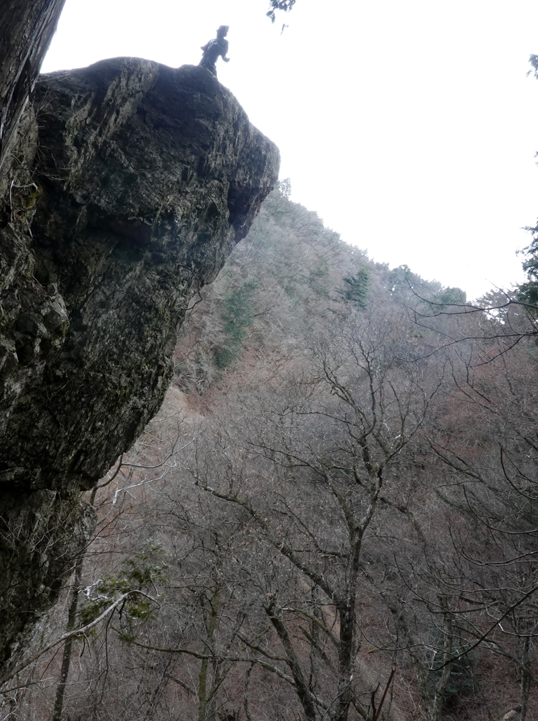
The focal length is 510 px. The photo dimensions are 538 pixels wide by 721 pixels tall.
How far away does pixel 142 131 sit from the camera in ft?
19.2

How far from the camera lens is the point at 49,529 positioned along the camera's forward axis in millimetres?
5762

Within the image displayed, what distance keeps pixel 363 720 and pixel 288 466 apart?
18.8 feet

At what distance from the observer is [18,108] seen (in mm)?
1729

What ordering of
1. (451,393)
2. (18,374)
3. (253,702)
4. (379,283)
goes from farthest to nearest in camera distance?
(379,283) → (451,393) → (253,702) → (18,374)

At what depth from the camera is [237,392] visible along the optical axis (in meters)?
22.4

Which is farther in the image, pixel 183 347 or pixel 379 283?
pixel 379 283

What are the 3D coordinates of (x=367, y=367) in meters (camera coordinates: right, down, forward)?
(1.89, 0.13, 9.98)

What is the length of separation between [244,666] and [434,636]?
19.1ft

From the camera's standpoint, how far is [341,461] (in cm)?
1496

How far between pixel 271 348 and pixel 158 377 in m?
23.2

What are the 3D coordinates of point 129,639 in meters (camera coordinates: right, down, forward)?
(-1.93, 3.84, 6.97)

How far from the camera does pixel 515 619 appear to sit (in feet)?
14.7

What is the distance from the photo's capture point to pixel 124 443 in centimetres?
640

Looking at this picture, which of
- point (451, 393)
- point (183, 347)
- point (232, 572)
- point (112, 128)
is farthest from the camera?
point (183, 347)

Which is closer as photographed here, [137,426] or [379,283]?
[137,426]

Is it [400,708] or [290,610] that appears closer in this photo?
[290,610]

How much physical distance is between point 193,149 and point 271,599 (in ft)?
24.4

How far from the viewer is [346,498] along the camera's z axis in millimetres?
10551

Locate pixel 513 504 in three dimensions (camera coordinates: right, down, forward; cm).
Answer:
(442, 261, 948)

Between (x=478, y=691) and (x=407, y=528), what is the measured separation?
5474mm

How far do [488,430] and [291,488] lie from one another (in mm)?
6843

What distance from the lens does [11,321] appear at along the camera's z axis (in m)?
4.38
